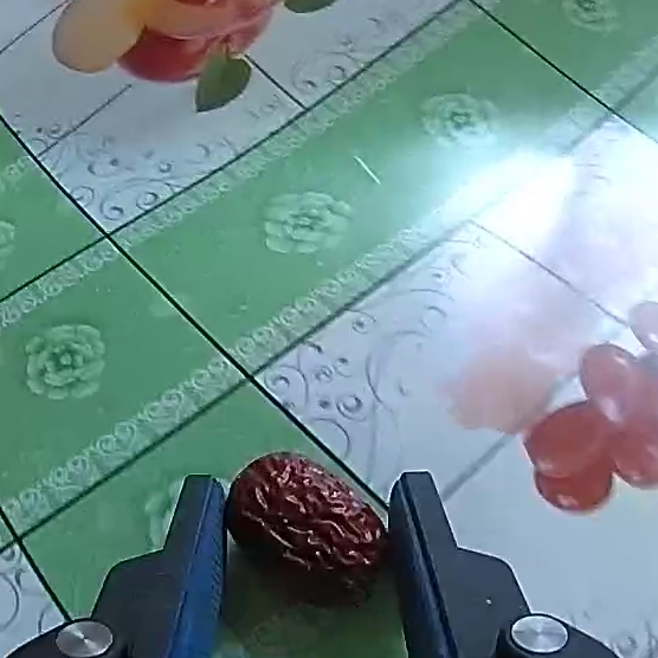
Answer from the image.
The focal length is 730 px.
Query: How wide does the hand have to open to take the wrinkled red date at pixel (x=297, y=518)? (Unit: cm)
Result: 1.8 cm
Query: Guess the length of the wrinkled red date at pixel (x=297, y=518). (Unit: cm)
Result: 2.8 cm
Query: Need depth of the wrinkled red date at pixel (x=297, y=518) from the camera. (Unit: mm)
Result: 114 mm
